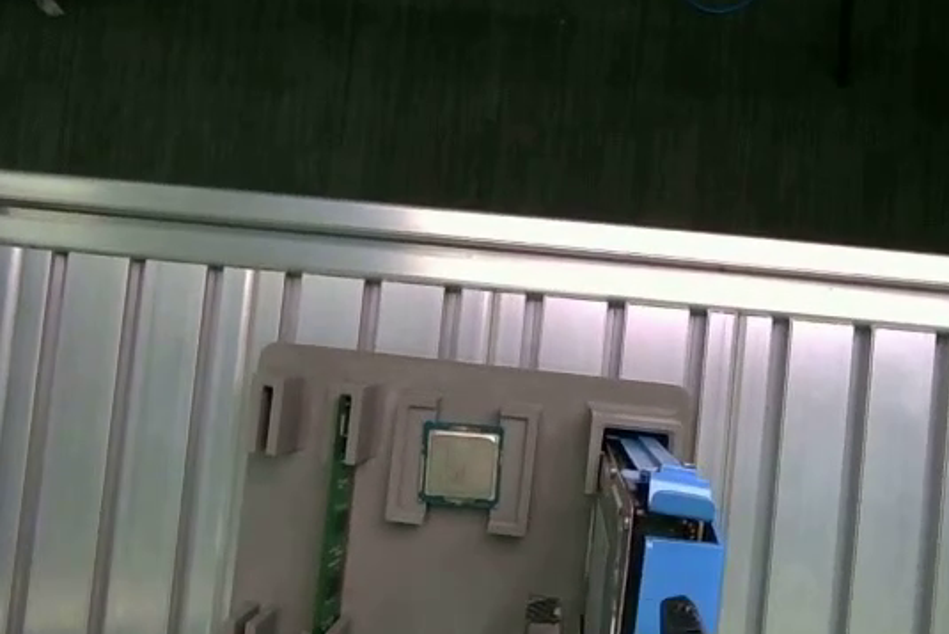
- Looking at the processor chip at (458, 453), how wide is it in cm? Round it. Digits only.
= 3
